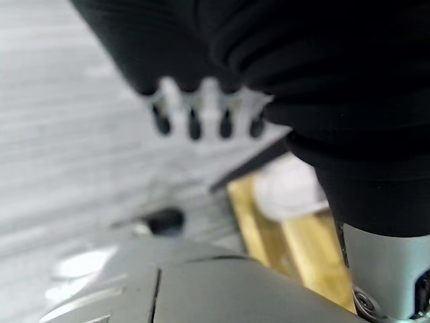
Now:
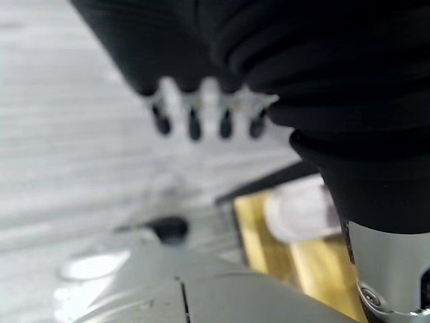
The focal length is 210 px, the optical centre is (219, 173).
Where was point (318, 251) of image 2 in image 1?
[309, 226]
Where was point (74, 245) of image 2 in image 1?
[72, 245]
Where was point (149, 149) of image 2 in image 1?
[137, 143]
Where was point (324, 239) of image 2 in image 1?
[315, 214]
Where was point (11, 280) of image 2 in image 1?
[12, 284]
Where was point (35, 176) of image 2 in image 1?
[24, 180]
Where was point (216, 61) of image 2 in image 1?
on the gripper
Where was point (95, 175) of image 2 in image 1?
[85, 173]
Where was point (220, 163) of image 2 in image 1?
[210, 151]
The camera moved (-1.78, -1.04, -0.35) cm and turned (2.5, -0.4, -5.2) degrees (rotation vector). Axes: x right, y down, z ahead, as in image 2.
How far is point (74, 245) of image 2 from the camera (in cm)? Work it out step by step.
In image 1: (72, 245)
Lens distortion: small
Without the rotation = (72, 245) rotated by (-2.5, 0.4, 5.2) degrees = (66, 241)
Disparity in x = 66 - 74 = -8 px, too small to triangulate
Estimated depth ≈ 48.3 cm
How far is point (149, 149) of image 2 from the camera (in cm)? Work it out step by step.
In image 1: (137, 143)
Lens distortion: small
Without the rotation = (137, 143) rotated by (-2.5, 0.4, 5.2) degrees = (142, 145)
Disparity in x = 142 - 149 = -7 px, too small to triangulate
Estimated depth ≈ 58.1 cm
